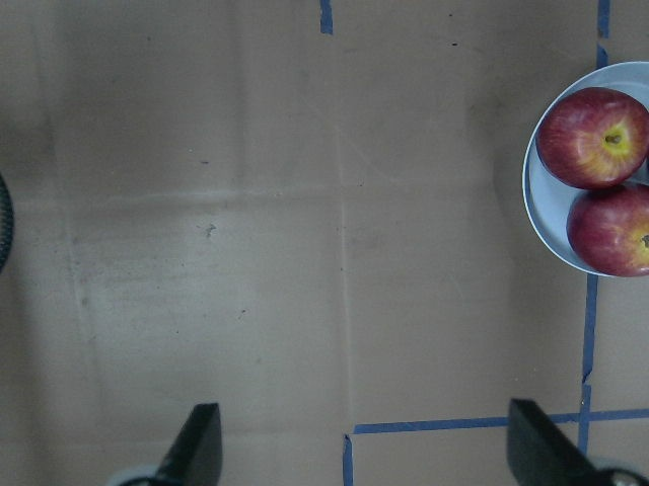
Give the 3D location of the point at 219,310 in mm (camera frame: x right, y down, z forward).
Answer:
(-104, 66, 440)

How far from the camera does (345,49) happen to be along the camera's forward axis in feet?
1.310

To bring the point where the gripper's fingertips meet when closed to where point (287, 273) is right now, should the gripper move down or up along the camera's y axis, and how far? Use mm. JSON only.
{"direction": "up", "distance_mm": 28}

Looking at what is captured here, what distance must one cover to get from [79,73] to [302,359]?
1.061 feet

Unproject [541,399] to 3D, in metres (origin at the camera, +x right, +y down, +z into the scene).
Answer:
(0.206, 0.157, 0.459)

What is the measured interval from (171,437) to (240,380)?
0.093 meters

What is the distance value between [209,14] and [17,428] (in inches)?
17.13

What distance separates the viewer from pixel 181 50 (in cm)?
39.8

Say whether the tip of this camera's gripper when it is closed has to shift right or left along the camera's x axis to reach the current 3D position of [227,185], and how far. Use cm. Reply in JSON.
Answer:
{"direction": "left", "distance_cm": 10.3}

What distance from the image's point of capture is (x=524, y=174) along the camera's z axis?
0.401m

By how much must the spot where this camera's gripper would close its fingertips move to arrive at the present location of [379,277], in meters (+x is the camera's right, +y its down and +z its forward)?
(0.035, -0.025, 0.276)

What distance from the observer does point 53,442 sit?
0.463 m

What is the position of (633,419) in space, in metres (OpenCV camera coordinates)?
(0.301, 0.180, 0.464)

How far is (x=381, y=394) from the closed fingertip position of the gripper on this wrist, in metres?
0.313

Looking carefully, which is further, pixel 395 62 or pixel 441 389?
pixel 441 389

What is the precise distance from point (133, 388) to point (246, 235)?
189mm

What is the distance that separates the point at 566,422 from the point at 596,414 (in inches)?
1.21

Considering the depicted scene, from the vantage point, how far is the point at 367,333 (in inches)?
17.53

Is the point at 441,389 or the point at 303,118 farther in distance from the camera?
the point at 441,389

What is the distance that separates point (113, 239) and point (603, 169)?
41.3cm

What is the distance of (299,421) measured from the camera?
18.16 inches

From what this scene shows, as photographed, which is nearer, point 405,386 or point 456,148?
point 456,148

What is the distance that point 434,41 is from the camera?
39.8 cm

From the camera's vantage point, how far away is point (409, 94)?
406 millimetres

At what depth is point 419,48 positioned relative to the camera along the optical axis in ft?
1.310
